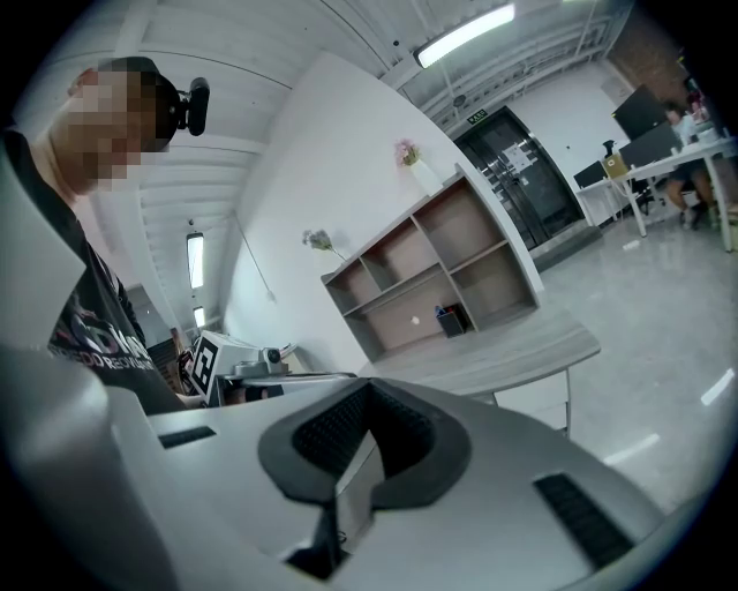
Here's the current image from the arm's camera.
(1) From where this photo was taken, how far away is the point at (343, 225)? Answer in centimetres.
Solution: 96.6 cm.
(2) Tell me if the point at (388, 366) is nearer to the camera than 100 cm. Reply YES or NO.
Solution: YES.
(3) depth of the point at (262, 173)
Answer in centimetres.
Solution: 125.0 cm.
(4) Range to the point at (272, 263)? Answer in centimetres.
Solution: 149.8 cm.
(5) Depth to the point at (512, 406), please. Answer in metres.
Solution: 0.342 m.
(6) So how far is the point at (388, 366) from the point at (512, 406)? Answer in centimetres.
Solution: 55.2 cm.
